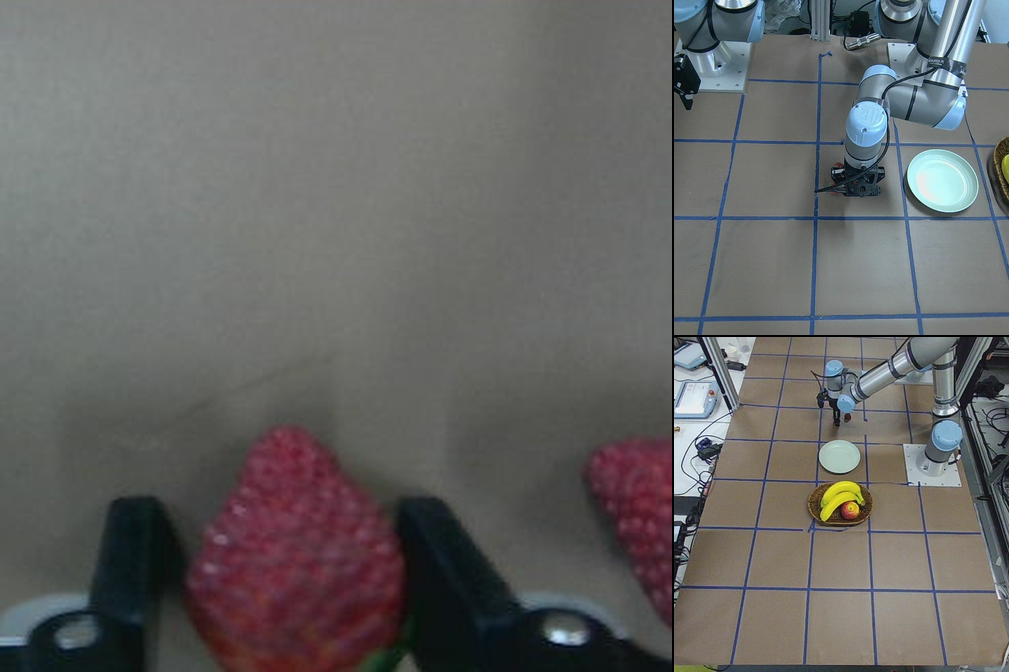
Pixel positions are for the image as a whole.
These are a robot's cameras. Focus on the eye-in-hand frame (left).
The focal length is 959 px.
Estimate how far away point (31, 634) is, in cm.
10.7
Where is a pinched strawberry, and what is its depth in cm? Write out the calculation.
Position in the image: (298, 562)
Edge pixels: (189, 569), (404, 569)
Span in pixels = 404 - 189 = 215 px
Real span: about 2.9 cm
Depth = focal length * real span / span in pixels = 959 * 2.9 / 215 = 12.9 cm
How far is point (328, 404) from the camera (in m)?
0.14
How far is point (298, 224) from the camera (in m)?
0.14
